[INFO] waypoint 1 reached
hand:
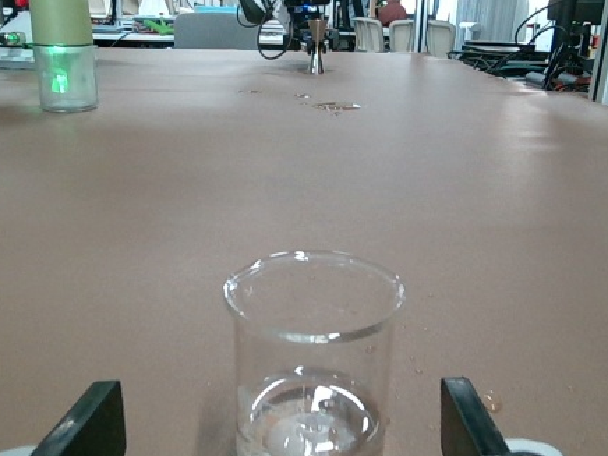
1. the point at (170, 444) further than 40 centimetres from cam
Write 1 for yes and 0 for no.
0
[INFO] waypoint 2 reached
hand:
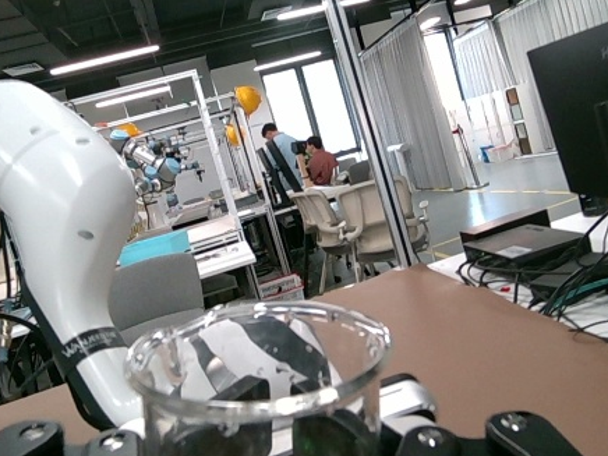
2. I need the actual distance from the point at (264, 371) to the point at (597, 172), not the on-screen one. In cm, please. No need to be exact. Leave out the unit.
104
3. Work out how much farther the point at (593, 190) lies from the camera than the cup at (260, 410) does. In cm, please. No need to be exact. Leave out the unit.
93
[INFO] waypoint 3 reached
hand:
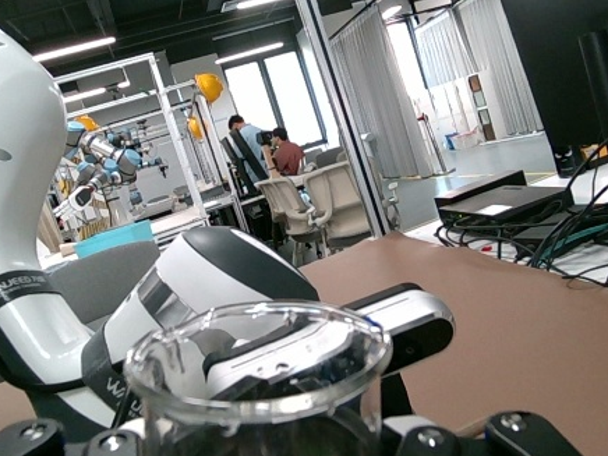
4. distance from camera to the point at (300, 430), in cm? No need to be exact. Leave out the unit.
10
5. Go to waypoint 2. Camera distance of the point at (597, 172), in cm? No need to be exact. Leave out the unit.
99
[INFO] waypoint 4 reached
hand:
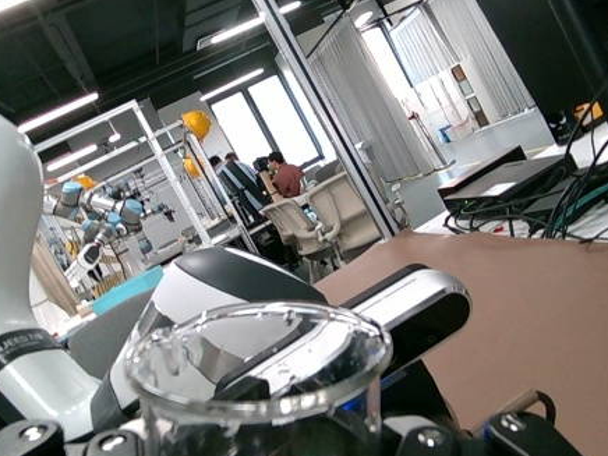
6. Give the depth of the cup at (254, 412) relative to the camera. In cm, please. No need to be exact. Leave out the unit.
10
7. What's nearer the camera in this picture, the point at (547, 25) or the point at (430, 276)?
point at (430, 276)
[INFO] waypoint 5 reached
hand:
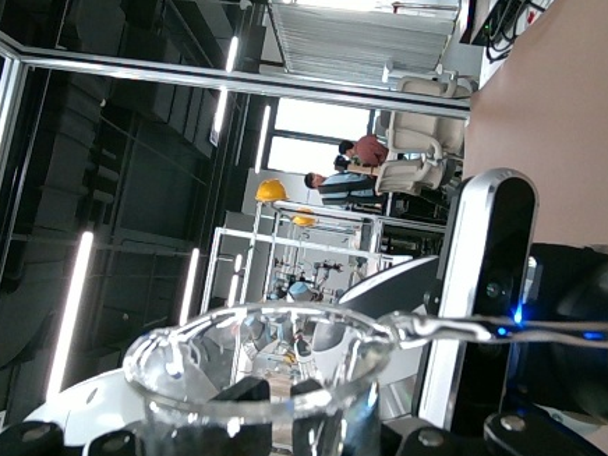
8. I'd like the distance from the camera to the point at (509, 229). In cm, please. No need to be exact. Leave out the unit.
17
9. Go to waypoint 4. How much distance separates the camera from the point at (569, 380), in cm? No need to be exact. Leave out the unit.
48
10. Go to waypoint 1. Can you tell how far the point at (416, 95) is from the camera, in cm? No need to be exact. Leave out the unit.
92
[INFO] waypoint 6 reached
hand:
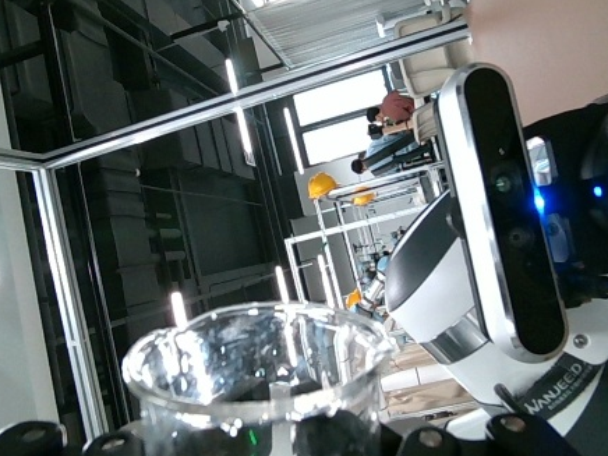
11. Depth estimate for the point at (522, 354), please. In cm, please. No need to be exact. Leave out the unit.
18
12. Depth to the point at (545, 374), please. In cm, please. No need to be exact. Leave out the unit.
27
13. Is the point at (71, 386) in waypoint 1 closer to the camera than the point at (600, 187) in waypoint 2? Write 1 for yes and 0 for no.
1
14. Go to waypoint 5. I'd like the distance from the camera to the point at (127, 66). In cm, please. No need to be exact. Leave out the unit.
132
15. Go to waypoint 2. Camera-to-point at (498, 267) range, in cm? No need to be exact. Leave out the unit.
115
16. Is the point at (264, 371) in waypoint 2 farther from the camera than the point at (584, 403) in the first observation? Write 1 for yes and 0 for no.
0
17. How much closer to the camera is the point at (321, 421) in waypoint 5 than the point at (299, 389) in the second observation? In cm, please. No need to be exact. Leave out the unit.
3
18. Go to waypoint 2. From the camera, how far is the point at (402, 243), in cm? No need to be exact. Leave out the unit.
143
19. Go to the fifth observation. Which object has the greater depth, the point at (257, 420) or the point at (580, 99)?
point at (580, 99)
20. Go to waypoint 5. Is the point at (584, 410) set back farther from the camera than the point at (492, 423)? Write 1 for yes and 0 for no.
1
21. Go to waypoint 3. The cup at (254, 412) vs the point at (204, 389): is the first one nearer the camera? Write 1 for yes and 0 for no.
1
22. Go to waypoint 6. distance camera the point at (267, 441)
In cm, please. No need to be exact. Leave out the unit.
10
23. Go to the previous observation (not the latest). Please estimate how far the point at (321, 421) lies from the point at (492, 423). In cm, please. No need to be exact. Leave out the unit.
3
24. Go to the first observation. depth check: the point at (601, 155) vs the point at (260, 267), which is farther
point at (601, 155)
